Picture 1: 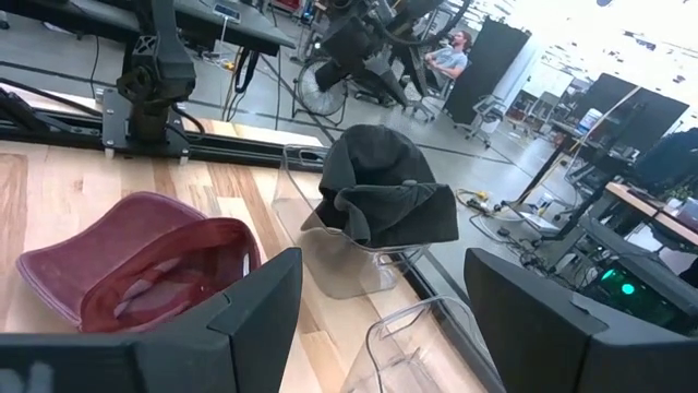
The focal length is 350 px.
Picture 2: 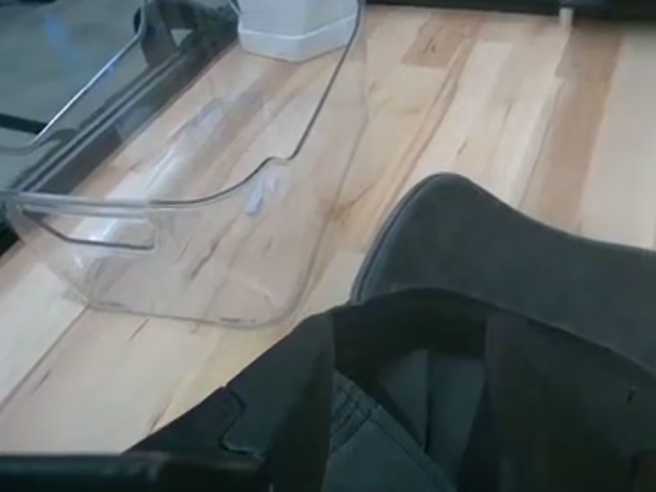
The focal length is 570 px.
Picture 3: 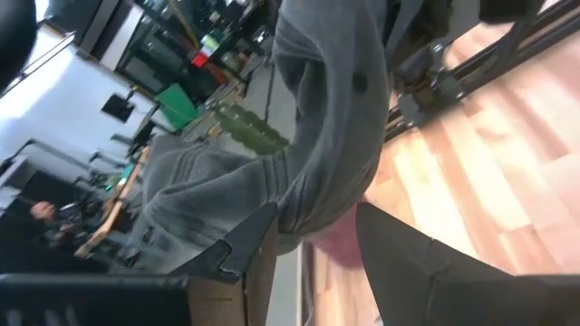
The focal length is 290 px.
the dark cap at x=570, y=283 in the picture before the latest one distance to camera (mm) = 296
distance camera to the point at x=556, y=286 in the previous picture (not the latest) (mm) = 296
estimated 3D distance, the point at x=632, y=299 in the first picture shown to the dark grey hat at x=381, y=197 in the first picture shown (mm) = 2685
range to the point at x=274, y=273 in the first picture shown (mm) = 85
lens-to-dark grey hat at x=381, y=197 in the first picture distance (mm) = 428
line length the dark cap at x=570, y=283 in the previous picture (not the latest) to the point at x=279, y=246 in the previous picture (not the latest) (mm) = 155
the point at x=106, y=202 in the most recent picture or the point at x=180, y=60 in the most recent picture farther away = point at x=180, y=60 in the most recent picture
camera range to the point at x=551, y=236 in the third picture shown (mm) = 379
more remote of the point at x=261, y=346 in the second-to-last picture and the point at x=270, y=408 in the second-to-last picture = point at x=261, y=346 in the second-to-last picture
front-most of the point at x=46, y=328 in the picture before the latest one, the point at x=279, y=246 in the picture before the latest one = point at x=279, y=246 in the picture before the latest one
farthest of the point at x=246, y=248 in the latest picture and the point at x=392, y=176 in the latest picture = point at x=392, y=176 in the latest picture
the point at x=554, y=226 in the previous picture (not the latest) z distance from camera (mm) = 337
